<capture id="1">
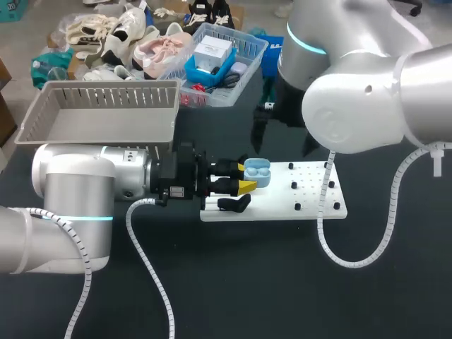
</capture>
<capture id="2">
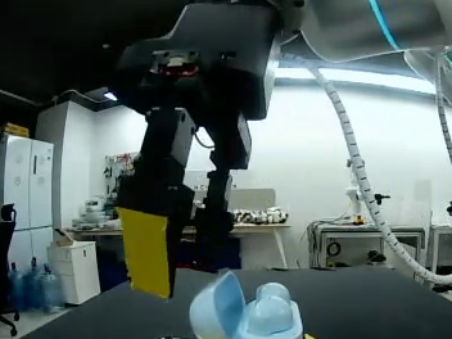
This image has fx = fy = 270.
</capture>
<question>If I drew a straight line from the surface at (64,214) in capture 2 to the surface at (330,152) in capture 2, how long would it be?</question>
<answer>3.49 metres</answer>
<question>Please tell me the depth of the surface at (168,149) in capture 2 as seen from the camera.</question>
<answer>0.11 metres</answer>
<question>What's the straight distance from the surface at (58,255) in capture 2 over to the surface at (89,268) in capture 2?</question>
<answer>0.39 metres</answer>
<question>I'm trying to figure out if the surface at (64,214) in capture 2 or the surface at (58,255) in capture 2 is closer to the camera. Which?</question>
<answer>the surface at (58,255) in capture 2</answer>
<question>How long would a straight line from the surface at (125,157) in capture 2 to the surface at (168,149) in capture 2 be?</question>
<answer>3.81 metres</answer>
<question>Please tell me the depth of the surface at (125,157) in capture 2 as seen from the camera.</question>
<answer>3.64 metres</answer>
